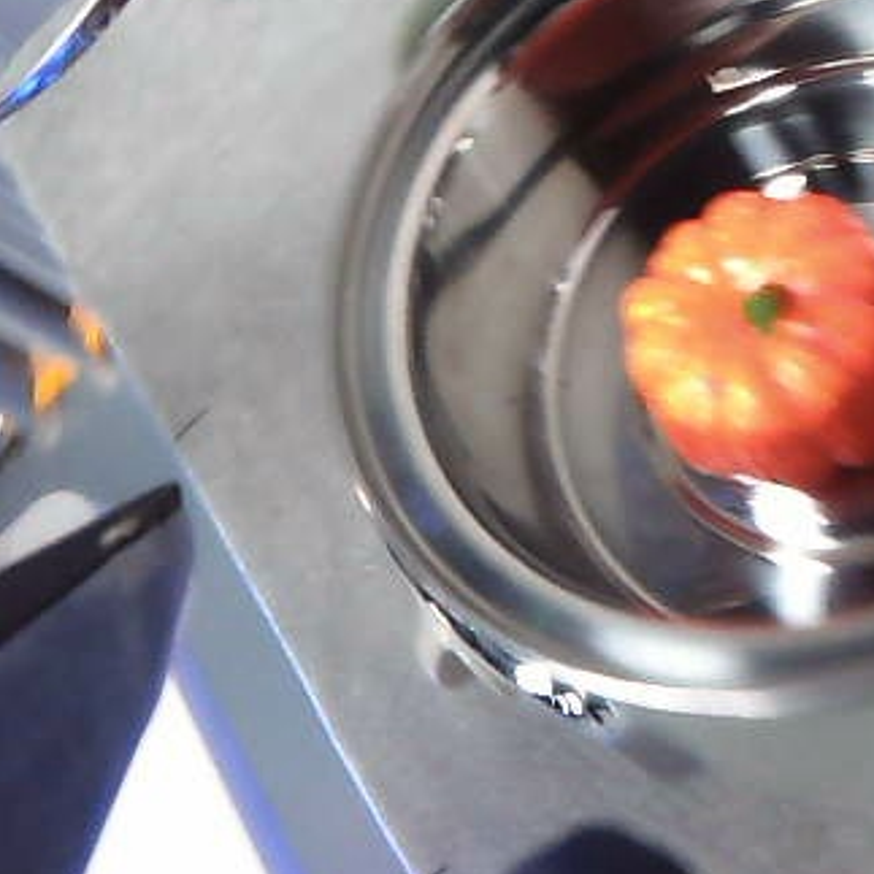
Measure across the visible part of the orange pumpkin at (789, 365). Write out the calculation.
True span ≈ 8.1 cm
Edges: (698, 214), (857, 478)
Span in the image = sqrt((857 - 698)^2 + (478 - 214)^2) = 308 px
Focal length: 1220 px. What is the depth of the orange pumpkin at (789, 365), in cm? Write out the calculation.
Depth = focal length * true span / span in the image = 1220 * 8.1 / 308 = 32.1 cm
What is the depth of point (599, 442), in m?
0.373
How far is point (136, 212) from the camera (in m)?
0.613
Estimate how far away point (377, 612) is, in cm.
44.0
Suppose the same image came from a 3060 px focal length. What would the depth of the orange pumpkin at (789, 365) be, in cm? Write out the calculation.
Depth = focal length * true span / span in the image = 3060 * 8.1 / 308 = 80.5 cm
